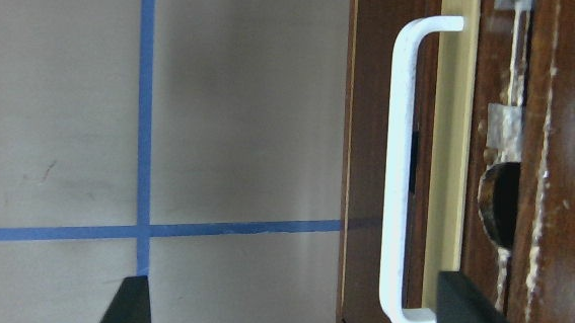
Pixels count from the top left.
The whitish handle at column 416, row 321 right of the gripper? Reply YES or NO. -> YES
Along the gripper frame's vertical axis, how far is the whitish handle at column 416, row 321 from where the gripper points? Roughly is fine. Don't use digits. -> six centimetres down
